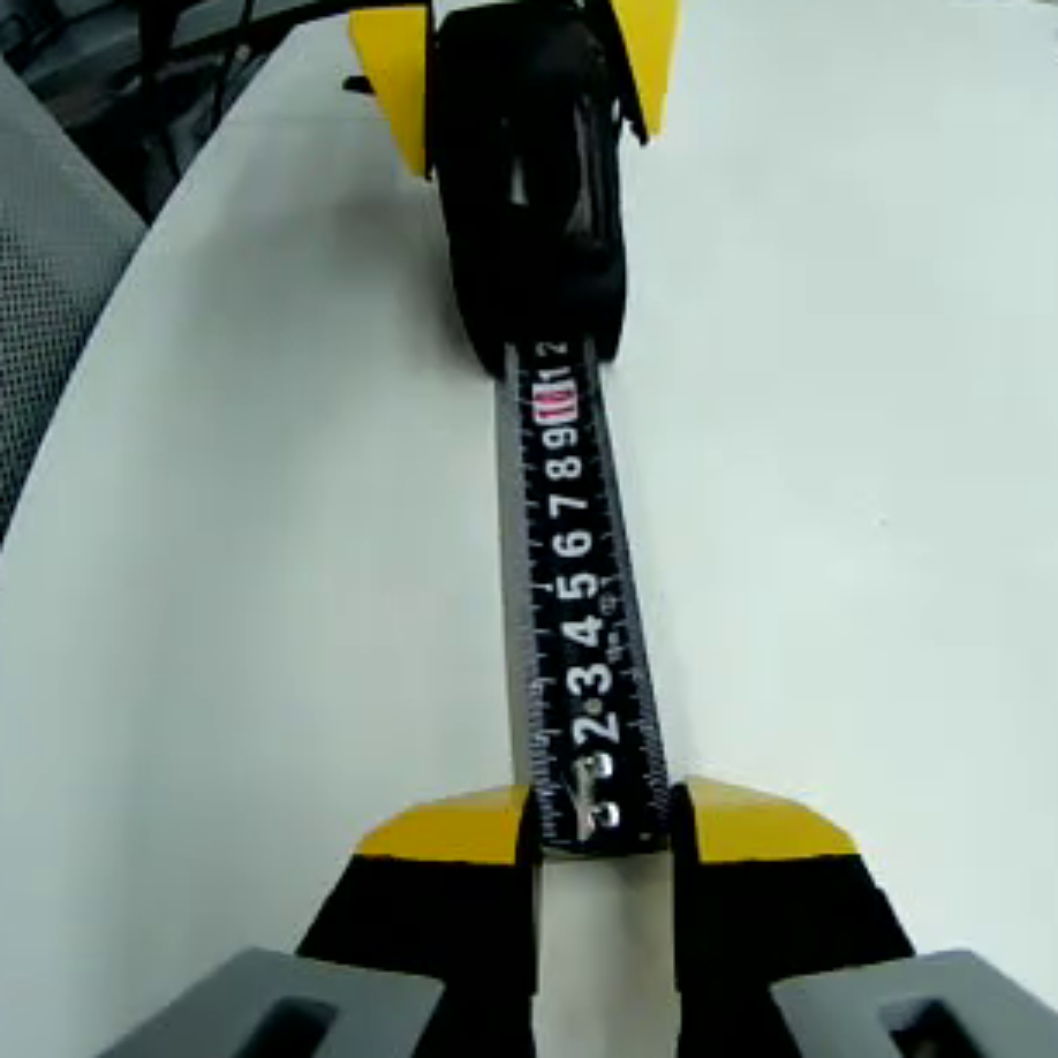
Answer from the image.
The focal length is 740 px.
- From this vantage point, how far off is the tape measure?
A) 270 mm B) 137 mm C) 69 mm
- B
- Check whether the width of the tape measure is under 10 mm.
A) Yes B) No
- B
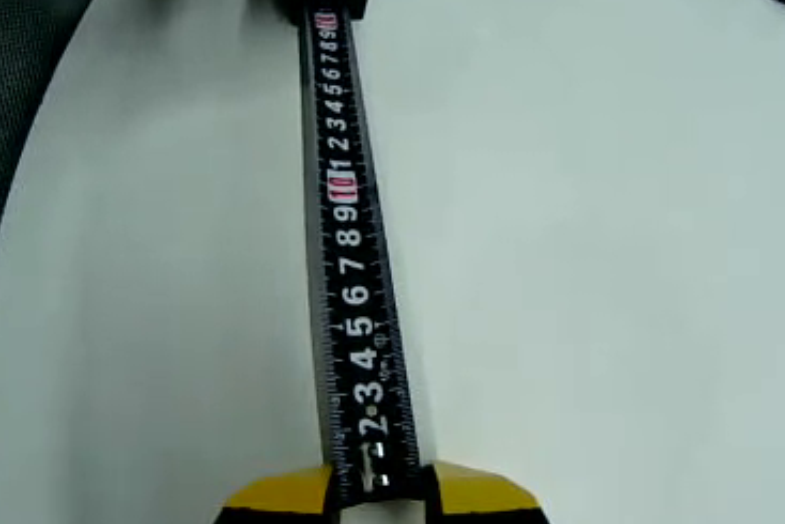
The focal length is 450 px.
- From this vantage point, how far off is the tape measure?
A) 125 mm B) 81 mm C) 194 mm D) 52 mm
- A
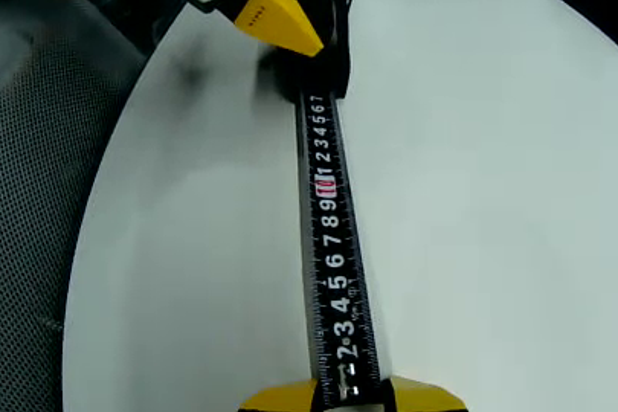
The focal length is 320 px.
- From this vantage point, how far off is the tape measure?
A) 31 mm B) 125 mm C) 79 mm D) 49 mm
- B
